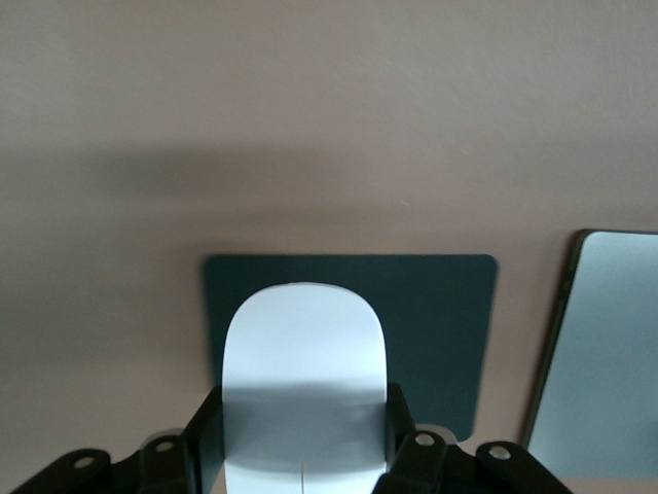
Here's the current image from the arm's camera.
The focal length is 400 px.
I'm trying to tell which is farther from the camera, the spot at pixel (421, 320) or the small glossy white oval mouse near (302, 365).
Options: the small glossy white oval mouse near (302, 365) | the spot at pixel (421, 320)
the spot at pixel (421, 320)
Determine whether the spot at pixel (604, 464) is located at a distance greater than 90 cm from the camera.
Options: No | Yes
No
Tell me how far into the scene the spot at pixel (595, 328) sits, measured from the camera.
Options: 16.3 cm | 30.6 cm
30.6 cm
